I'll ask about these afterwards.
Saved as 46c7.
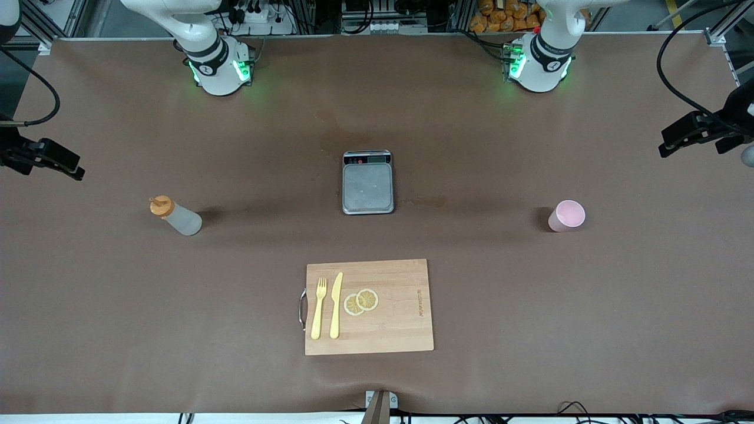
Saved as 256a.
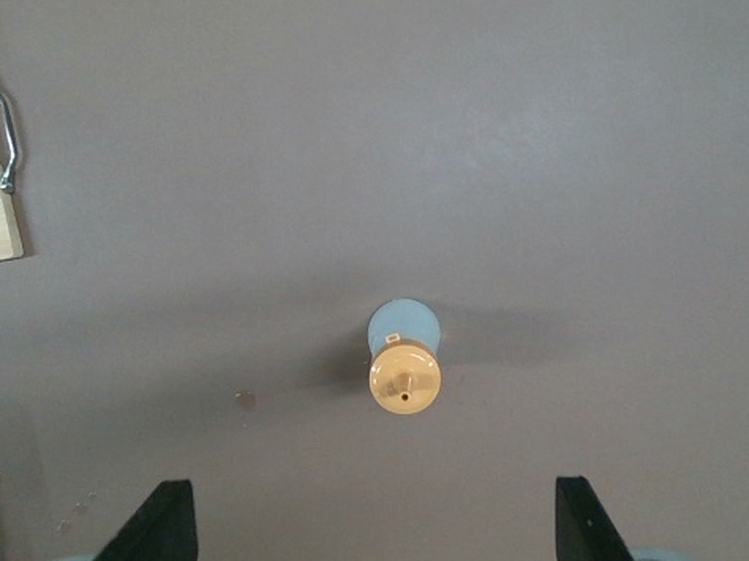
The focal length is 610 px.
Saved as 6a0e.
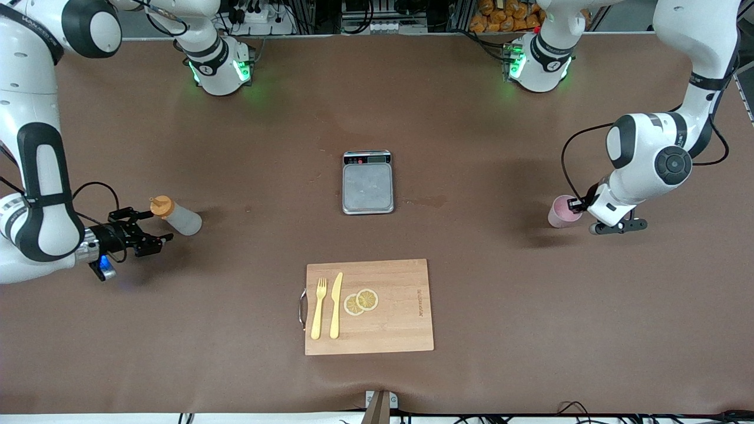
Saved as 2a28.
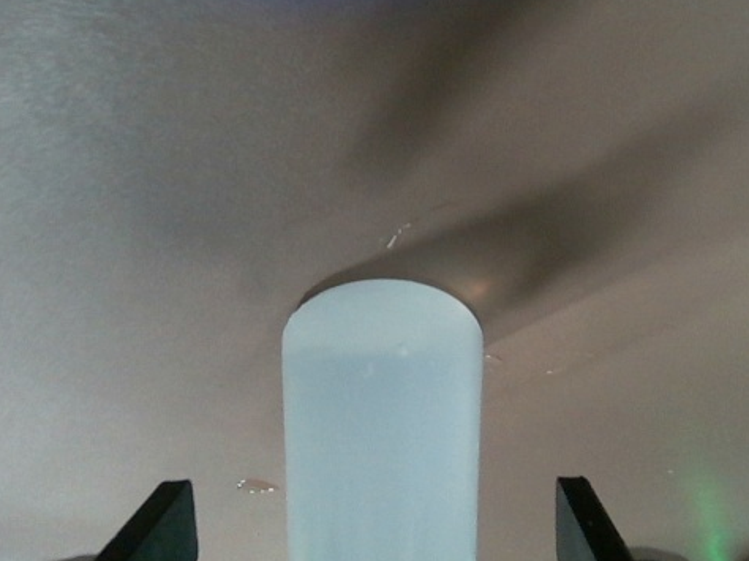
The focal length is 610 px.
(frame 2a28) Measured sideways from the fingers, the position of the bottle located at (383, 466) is 0.1 cm to the right.
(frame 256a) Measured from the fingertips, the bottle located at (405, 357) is 28.5 cm away.
